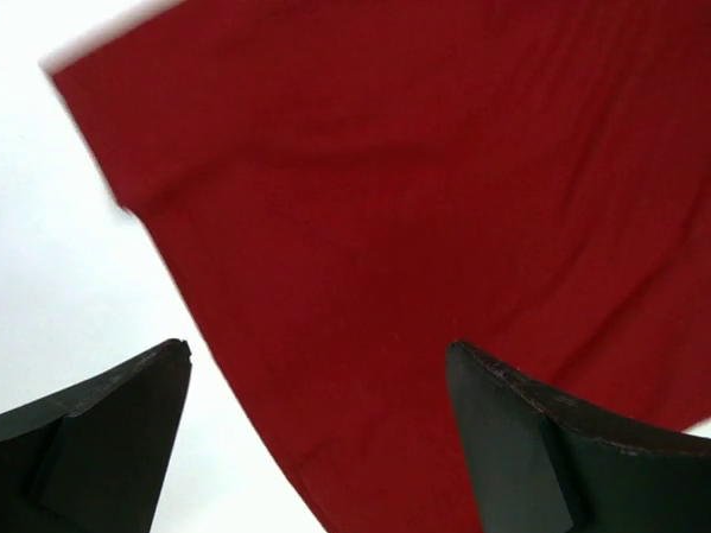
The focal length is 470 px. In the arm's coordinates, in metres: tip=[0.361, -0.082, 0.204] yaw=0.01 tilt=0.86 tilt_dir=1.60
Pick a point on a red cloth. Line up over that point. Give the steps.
Red cloth: at (369, 183)
Where the gripper would land: (331, 306)
Error right in the picture ≈ 0.027 m
Error up in the picture ≈ 0.086 m
Picture right, in the arm's axes = (cos(yaw), sin(yaw)) = (cos(0.01), sin(0.01)) = (1.000, 0.010)
Picture up, in the arm's axes = (-sin(yaw), cos(yaw)) = (-0.010, 1.000)
Move = error right × picture right + error up × picture up = 0.027 × (1.000, 0.010) + 0.086 × (-0.010, 1.000) = (0.026, 0.086) m
New position = tip + move = (0.361, -0.082) + (0.026, 0.086) = (0.387, 0.004) m
Distance to move = √(0.026² + 0.086²) = 0.090 m
Lined up before moving (within 0.02 m)? 0.090 ≥ 0.02, so no
